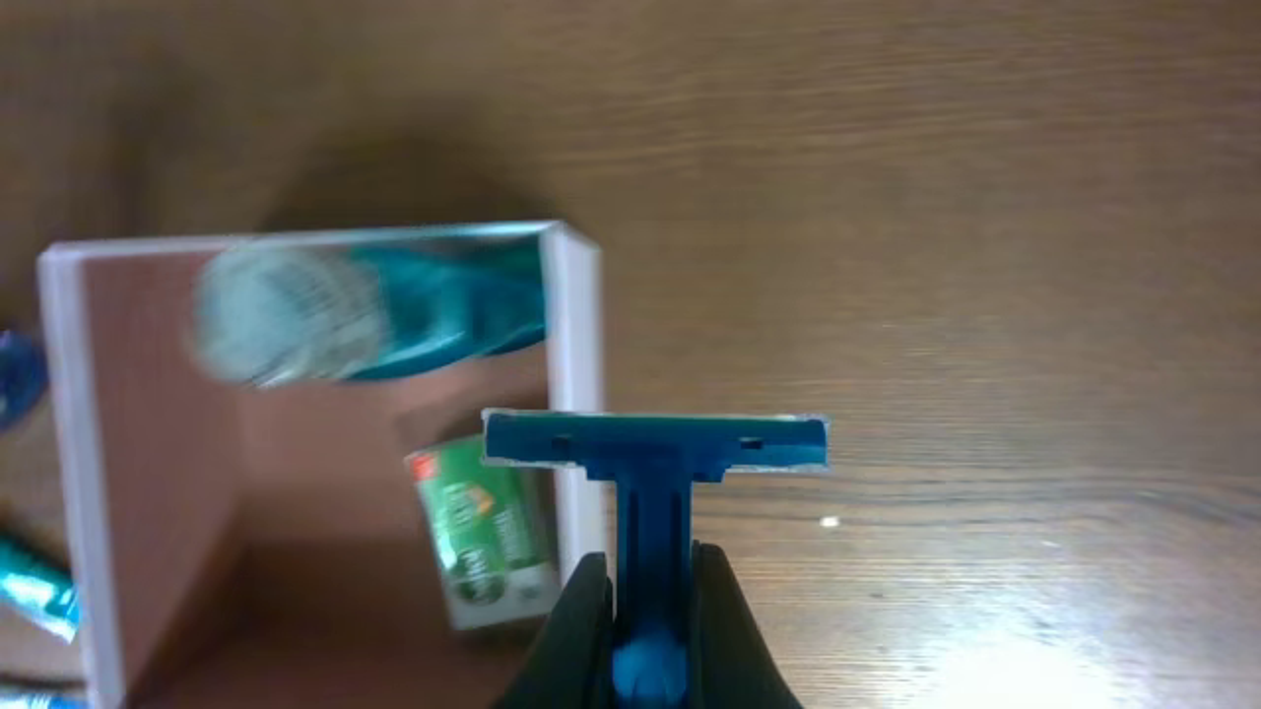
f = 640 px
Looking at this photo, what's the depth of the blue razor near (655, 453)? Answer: Roughly 3.2 in.
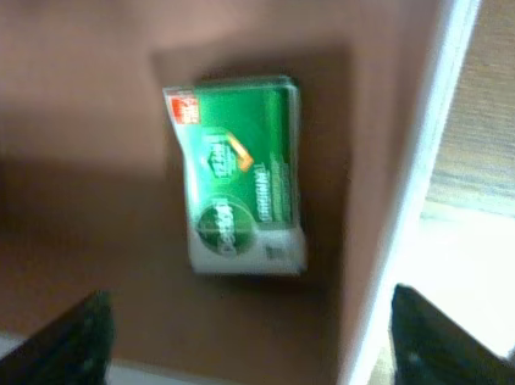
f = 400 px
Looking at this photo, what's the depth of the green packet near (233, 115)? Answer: Roughly 6.5 in.
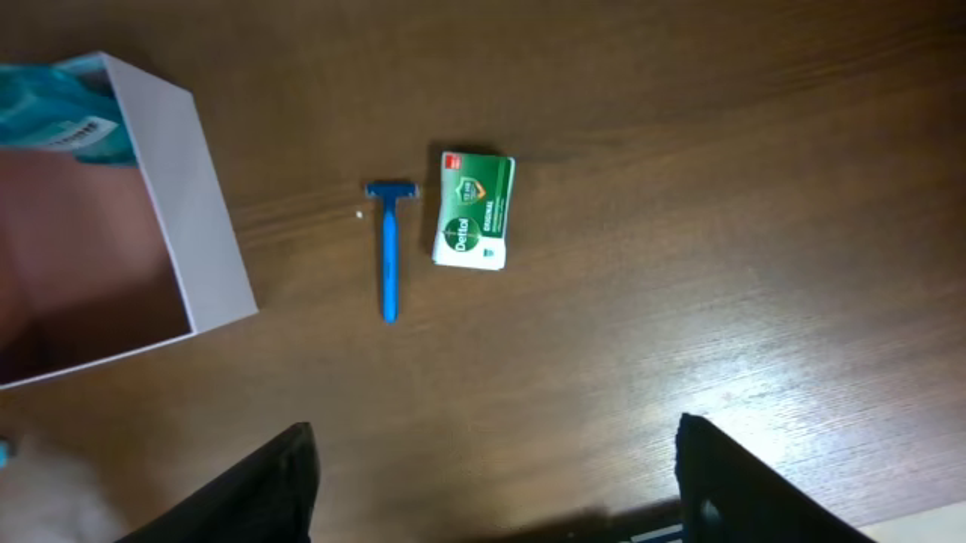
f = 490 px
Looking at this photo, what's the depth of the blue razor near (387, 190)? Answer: Roughly 15.6 in.
